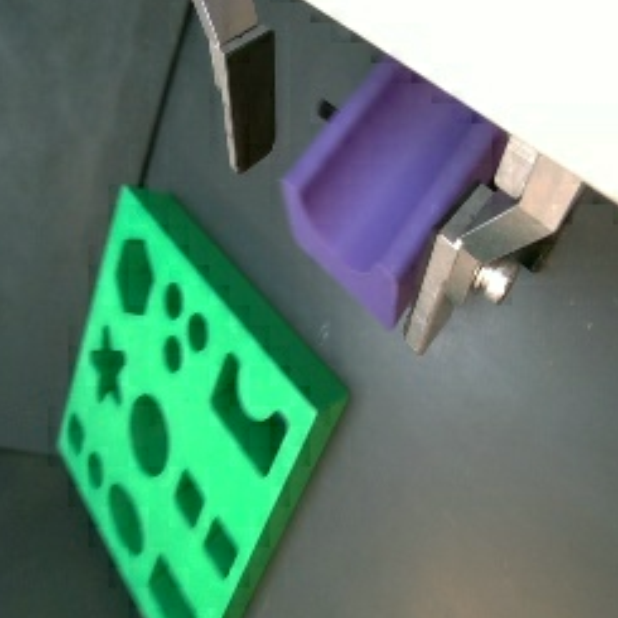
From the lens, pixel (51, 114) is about 35 centimeters away.
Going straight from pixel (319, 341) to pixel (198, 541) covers 15 centimeters.
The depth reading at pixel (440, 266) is 11 centimeters.
